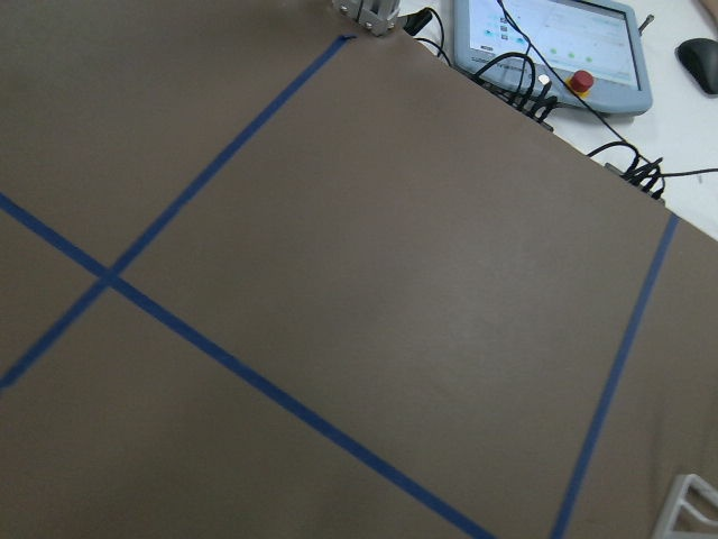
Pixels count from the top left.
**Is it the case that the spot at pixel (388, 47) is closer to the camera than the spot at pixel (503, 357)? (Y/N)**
N.

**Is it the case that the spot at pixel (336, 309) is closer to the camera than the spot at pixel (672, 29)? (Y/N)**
Y.

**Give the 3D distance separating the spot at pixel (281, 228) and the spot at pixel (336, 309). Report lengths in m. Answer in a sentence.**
The straight-line distance between the spot at pixel (281, 228) and the spot at pixel (336, 309) is 0.086 meters.

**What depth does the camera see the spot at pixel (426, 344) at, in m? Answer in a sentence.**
Judging by eye, the spot at pixel (426, 344) is 0.436 meters from the camera.

